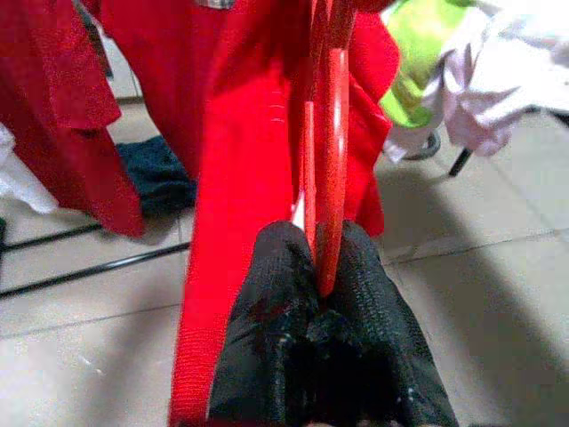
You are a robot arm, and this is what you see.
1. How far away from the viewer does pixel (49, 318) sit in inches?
Approximately 31.7 in.
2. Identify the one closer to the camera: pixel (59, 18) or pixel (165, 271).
Pixel (59, 18) is in front.
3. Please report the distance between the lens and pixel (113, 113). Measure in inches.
I'd estimate 20.1 in.
